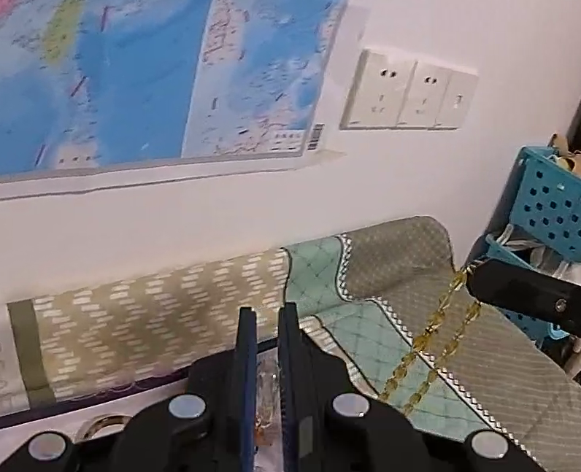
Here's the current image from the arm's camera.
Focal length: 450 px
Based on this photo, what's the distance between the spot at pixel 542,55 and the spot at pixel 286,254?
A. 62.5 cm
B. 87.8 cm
A
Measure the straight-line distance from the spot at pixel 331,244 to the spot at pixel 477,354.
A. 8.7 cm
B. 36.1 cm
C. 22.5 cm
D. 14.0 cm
C
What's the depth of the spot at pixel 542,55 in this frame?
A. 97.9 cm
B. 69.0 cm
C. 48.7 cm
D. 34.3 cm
B
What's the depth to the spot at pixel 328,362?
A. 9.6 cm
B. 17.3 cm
A
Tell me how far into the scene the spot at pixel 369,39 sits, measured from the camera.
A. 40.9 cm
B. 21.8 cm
A
